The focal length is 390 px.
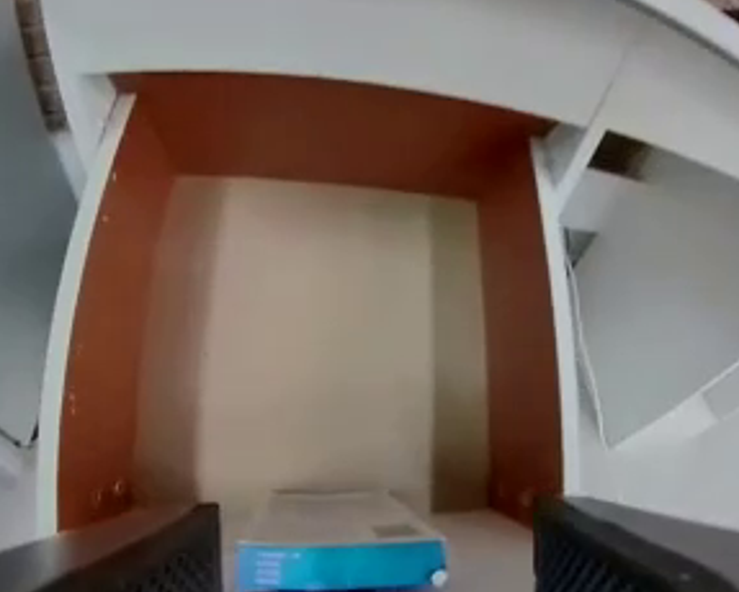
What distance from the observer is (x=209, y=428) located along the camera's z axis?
266 mm

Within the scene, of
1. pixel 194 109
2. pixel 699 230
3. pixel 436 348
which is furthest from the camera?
pixel 699 230

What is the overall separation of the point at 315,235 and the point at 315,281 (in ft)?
0.130

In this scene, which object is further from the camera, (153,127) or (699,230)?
(699,230)

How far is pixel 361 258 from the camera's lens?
0.317m

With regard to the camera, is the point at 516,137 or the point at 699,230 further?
the point at 699,230

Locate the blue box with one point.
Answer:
[341,564]

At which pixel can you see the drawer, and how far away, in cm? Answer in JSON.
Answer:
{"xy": [325, 312], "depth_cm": 30.2}

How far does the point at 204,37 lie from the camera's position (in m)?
0.161

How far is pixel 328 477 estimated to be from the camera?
26.8cm

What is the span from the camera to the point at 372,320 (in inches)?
12.01

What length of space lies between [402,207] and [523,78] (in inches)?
6.59

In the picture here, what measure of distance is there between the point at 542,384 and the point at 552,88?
0.173 metres

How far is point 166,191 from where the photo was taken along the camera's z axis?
0.976 ft

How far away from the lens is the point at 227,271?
0.984 feet

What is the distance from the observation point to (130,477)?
0.236 meters

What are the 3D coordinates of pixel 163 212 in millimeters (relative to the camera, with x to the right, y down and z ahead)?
(-169, -70, 299)

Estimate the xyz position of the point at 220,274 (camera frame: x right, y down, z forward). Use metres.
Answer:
(-0.118, -0.018, 0.299)

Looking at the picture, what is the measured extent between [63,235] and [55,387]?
2.572ft
